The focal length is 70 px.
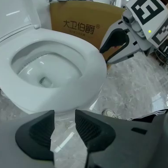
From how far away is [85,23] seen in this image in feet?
1.483

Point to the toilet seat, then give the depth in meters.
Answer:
(94, 59), 0.199 meters

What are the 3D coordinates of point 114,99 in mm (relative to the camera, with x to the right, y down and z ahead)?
(326, 160, 701)

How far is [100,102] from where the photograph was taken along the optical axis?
0.653 metres

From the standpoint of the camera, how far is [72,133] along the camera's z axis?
456 mm

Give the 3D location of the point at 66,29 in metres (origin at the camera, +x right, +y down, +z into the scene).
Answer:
(-0.151, -0.576, 0.552)

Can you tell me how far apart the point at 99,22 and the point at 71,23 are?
274 mm

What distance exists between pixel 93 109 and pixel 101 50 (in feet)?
1.707

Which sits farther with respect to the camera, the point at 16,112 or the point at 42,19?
the point at 42,19

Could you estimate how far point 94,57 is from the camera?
20.5cm

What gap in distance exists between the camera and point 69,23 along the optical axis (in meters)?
0.494

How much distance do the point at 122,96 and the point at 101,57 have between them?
2.269ft

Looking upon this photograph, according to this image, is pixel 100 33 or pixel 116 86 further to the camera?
pixel 116 86

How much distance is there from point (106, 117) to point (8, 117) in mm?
738

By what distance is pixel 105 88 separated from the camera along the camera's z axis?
0.738 metres

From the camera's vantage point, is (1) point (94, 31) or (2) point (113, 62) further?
(1) point (94, 31)

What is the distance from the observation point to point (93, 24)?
433 millimetres

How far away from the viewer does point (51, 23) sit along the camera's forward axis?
54.7 centimetres
